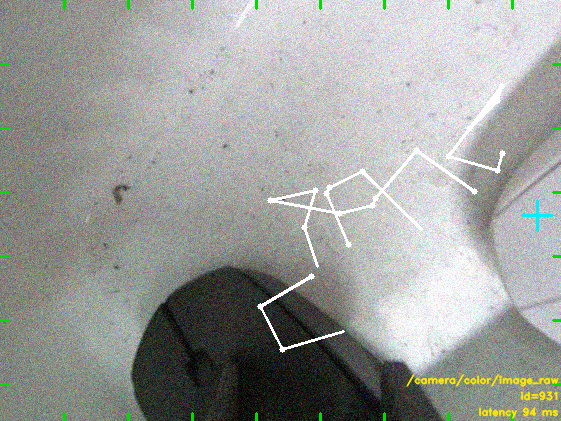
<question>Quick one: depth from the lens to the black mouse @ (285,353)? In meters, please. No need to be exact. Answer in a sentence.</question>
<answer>Along the camera's viewing axis, the black mouse @ (285,353) is 0.09 meters out.</answer>
